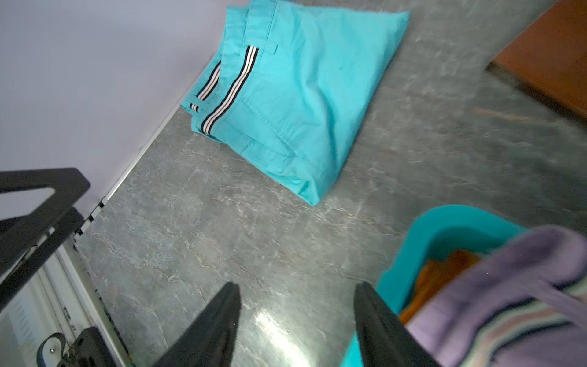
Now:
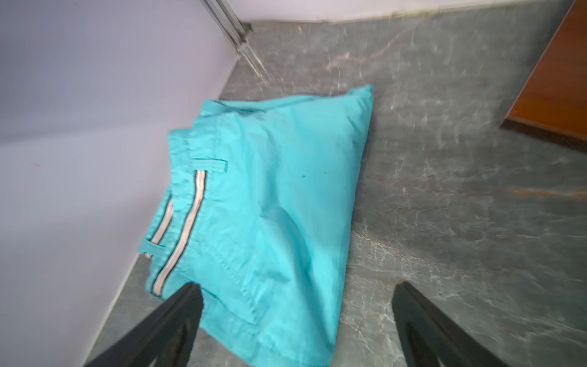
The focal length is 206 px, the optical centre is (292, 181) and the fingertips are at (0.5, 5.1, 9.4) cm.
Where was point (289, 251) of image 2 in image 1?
[323, 109]
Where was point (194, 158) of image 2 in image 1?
[249, 35]
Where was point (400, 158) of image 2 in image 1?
[412, 77]
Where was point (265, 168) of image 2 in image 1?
[313, 53]
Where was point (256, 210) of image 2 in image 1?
[300, 82]
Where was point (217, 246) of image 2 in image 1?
[260, 106]
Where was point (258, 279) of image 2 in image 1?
[294, 126]
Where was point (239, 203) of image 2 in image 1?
[283, 79]
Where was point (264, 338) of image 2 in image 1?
[299, 151]
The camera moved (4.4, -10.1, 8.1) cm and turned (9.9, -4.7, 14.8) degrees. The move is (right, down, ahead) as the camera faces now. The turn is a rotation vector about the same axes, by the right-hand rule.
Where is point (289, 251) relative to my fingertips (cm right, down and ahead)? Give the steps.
Same point in image 1: (323, 109)
Lens distortion: small, but non-square pixels can throw off triangulation
Depth ~ 17.4 cm
Right of the camera ~ -0.2 cm
Down from the camera ~ 5.5 cm
From the fingertips = (right, down, depth) - fingertips = (-0.2, 5.5, 17.4) - (0.5, 5.1, 9.4) = (-0.7, 0.4, 8.0) cm
Between the fingers? no
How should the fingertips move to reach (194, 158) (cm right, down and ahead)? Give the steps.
Same point in image 1: (249, 35)
Lens distortion: small, but non-square pixels can throw off triangulation
Depth ~ 26.5 cm
Right of the camera ~ -12.6 cm
Down from the camera ~ -2.7 cm
From the fingertips = (right, down, depth) - fingertips = (-12.6, -2.7, 26.5) - (0.5, 5.1, 9.4) = (-13.1, -7.8, 17.1) cm
Between the fingers? no
